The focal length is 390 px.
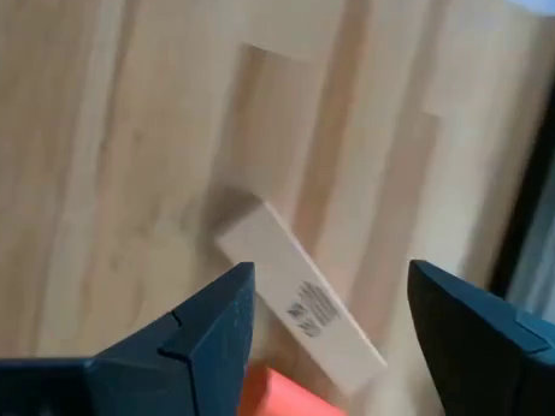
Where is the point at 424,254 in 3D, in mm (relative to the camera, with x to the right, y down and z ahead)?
(88, 28, 229)

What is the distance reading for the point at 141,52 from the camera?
0.536 ft

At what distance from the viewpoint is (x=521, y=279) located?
25.8cm

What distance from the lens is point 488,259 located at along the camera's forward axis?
0.807ft

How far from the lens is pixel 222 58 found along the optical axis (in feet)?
0.568

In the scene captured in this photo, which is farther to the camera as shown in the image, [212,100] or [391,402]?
[391,402]

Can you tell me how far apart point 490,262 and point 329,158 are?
0.138 m

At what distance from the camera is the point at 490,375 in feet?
0.216

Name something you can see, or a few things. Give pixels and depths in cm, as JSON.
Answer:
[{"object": "red block", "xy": [289, 399], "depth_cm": 19.5}]

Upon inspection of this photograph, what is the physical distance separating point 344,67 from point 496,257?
0.528ft

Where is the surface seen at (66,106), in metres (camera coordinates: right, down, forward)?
(-0.083, -0.040, 0.160)

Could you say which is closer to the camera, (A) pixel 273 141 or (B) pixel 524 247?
(A) pixel 273 141

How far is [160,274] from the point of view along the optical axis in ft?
0.607

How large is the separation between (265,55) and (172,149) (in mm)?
59

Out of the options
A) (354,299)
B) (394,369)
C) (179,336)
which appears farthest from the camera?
(394,369)

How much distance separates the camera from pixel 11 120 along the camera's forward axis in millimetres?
155

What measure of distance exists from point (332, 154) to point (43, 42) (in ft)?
0.428

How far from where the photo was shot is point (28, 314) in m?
0.171
